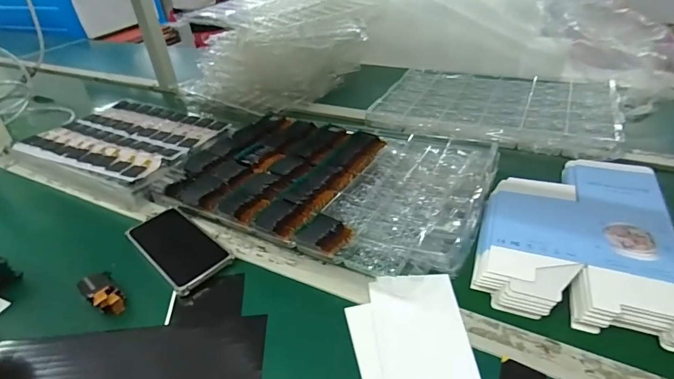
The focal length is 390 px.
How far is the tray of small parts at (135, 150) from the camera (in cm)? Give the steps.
Endpoints: (13, 148), (230, 125)
True size: about 43.1 cm
Size in pixels = sqrt((230 - 13)^2 + (148 - 125)^2) = 218 px
Distance from the camera = focal length * true size / size in pixels = 390 * 43.1 / 218 = 77.1 cm
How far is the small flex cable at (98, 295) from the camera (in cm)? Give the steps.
Endpoints: (90, 274), (114, 314)
True size: about 5.5 cm
Size in pixels = sqrt((114 - 90)^2 + (314 - 274)^2) = 47 px
Distance from the camera = focal length * true size / size in pixels = 390 * 5.5 / 47 = 45.6 cm
